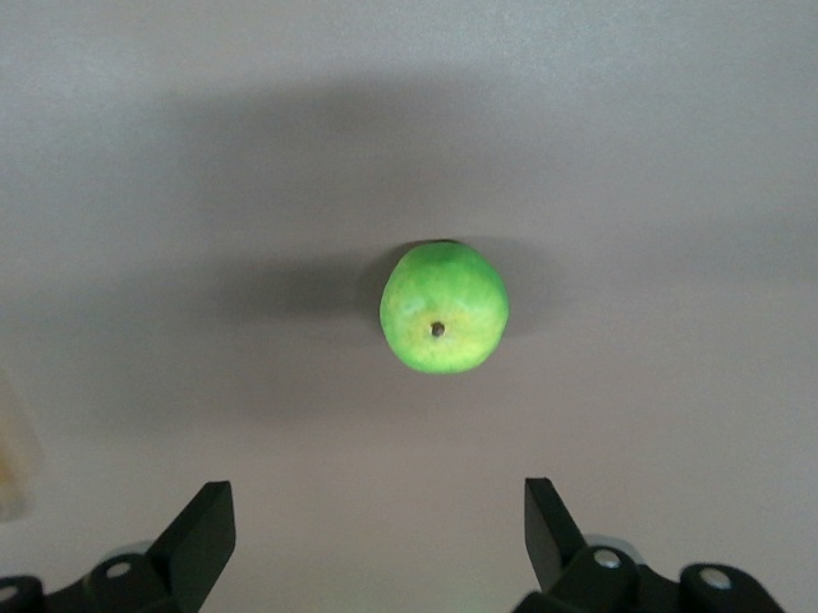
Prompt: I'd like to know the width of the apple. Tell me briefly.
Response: 7.8 cm or so.

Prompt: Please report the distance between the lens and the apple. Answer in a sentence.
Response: The apple sits about 28.3 cm away.

